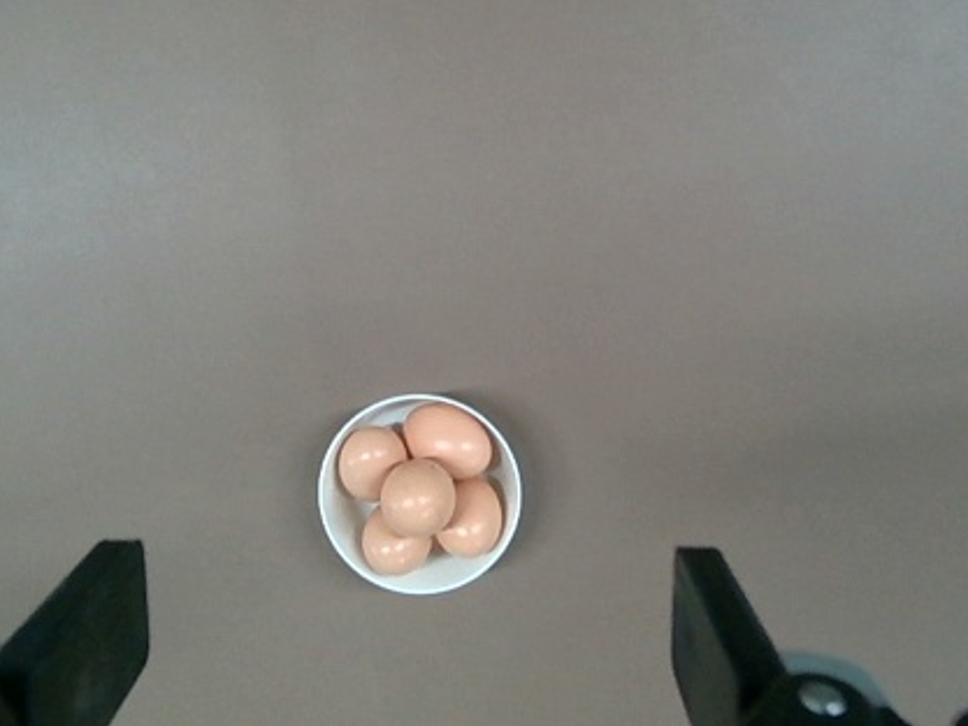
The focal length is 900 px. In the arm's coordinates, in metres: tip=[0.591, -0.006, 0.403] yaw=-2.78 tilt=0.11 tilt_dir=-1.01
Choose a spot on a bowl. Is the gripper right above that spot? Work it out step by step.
Bowl: pixel (328, 520)
Spot straight below the gripper: (469, 331)
Offset right in the picture ≈ -0.084 m
Offset up in the picture ≈ -0.106 m
Picture right, in the arm's axes = (cos(yaw), sin(yaw)) = (cos(-2.78), sin(-2.78)) = (-0.935, -0.354)
Picture up, in the arm's axes = (-sin(yaw), cos(yaw)) = (0.354, -0.935)
Move = offset right * picture right + offset up * picture up = -0.084 * (-0.935, -0.354) + (-0.106) * (0.354, -0.935) = (0.041, 0.129) m
Target = tip + move = (0.591, -0.006) + (0.041, 0.129) = (0.632, 0.123) m
Length of the move = sqrt(0.041^2 + 0.129^2) = 0.135 m
Lined up (within 0.02 m)? 0.135 >= 0.02, so no
